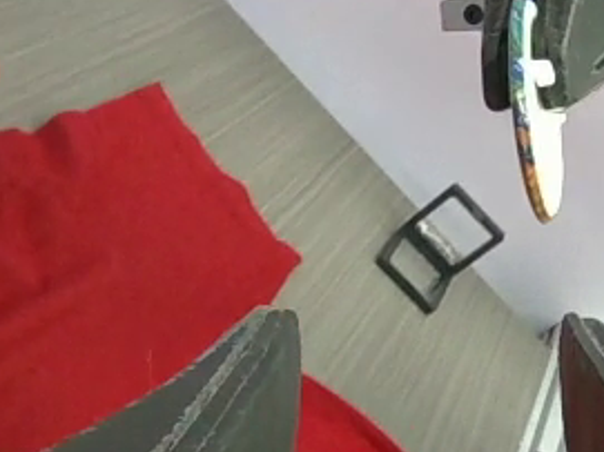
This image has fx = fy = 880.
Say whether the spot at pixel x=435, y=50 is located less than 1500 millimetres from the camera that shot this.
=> Yes.
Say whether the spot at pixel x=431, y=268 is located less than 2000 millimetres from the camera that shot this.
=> Yes.
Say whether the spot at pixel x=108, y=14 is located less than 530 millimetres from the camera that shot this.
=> No.
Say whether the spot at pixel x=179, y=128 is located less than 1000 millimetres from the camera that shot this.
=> Yes.
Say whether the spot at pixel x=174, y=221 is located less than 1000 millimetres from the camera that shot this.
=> Yes.
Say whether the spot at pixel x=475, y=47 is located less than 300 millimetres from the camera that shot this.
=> No.
